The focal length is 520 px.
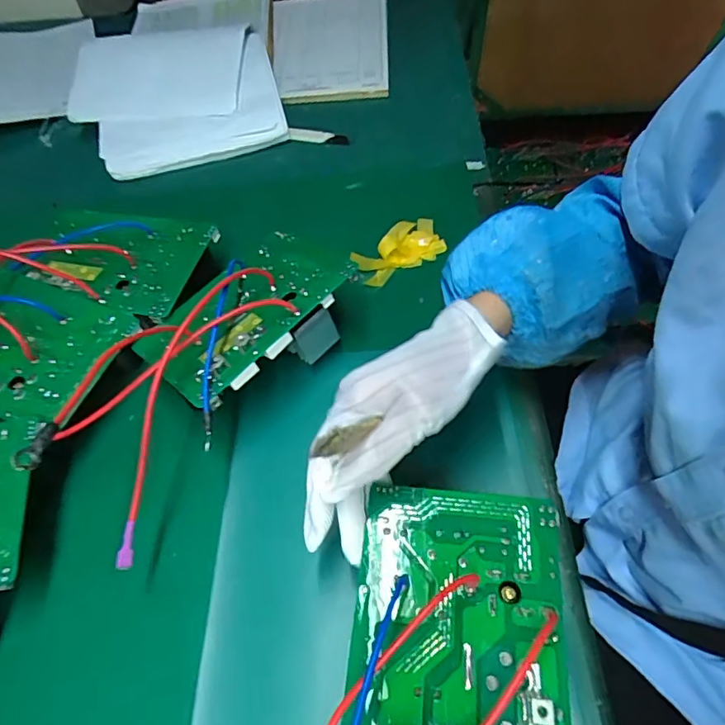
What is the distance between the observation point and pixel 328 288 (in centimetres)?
38.6

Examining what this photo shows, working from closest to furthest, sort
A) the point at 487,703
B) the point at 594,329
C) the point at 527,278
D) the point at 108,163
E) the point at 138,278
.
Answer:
the point at 487,703 < the point at 527,278 < the point at 594,329 < the point at 138,278 < the point at 108,163

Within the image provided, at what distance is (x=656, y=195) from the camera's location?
0.323 metres

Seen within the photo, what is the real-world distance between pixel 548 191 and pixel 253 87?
0.614 meters

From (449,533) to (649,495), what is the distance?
0.178 meters

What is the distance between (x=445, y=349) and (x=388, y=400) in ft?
0.148

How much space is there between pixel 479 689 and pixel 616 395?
296mm

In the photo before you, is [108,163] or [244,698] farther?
[108,163]

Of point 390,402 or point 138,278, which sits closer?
point 390,402

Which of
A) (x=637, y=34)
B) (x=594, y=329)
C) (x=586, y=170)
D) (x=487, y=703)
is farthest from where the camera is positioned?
(x=586, y=170)

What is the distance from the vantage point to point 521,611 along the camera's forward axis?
273mm

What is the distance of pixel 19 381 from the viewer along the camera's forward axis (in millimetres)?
386

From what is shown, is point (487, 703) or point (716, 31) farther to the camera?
point (716, 31)

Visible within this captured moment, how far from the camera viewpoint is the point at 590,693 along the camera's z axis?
0.298 m

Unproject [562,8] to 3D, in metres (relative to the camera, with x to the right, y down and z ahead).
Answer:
(0.292, -0.517, 0.752)

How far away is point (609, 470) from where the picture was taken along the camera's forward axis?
41.9 centimetres

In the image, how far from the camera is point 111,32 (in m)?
0.690

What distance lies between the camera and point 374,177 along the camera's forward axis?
1.876 feet

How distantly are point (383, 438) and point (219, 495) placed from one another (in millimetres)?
177

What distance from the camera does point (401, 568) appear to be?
29.1cm

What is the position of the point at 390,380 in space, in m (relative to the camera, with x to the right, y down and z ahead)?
(0.016, 0.010, 0.285)

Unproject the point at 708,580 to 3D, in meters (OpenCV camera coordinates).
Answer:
(0.241, 0.152, 0.360)

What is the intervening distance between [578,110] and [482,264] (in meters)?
0.929
